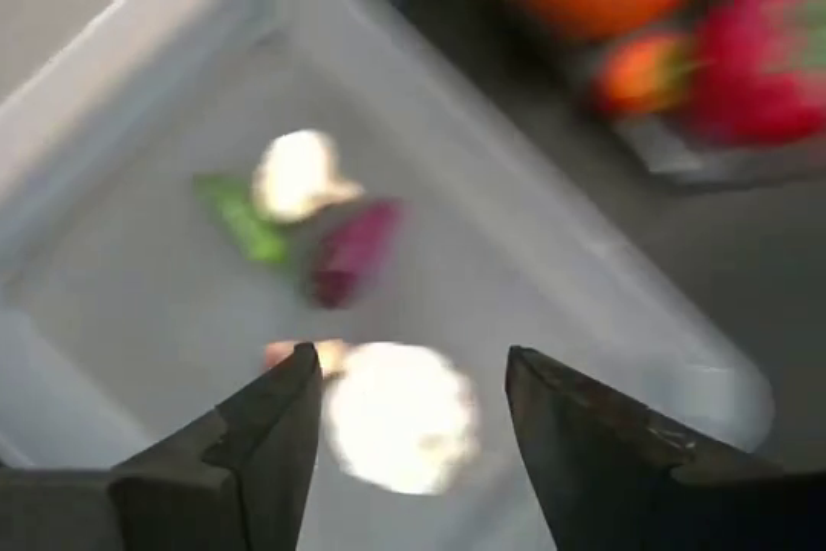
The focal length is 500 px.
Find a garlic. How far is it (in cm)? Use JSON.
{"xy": [300, 172], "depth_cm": 21.5}
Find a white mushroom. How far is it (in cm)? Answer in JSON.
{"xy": [398, 417], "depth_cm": 18.6}
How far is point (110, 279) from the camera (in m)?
0.218
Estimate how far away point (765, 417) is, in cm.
23.9
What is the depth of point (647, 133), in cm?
23.6
